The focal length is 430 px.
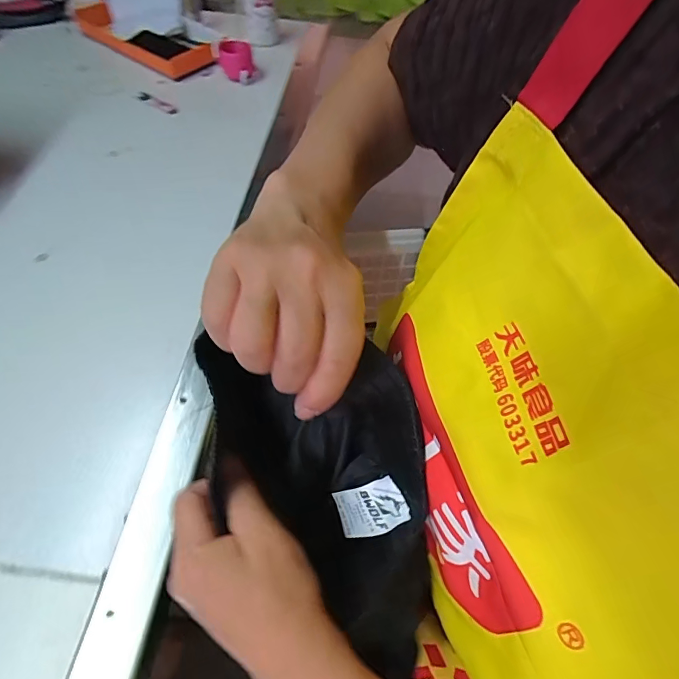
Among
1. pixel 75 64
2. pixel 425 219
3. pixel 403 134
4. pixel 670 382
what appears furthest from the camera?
pixel 425 219

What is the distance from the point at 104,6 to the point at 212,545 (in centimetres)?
121.1

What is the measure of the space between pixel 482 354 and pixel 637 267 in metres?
0.071

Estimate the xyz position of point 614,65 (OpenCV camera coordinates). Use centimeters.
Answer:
(10.9, -10.9, 17.1)

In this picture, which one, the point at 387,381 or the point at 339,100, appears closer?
the point at 387,381

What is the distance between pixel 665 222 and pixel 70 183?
78.2cm

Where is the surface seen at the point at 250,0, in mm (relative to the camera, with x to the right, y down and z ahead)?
(-183, -703, 905)

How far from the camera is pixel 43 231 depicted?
0.615 metres

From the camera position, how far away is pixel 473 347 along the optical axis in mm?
206

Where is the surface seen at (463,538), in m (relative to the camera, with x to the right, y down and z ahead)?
(0.060, 0.095, 0.205)

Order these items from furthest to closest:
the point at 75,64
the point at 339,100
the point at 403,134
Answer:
the point at 75,64 > the point at 403,134 > the point at 339,100

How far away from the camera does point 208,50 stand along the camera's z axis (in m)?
0.860

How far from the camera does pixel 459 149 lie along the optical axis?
11.26 inches

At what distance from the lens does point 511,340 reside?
193mm

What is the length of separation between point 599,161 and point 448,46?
0.475 feet

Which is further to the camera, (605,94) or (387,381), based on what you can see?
(387,381)

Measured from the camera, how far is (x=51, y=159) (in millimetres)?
683

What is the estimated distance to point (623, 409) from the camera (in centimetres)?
13.8

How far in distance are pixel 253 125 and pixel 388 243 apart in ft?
1.737

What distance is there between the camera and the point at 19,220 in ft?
1.994

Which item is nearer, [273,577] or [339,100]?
[273,577]

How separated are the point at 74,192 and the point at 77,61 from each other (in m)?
0.428

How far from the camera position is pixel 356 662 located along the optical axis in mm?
210
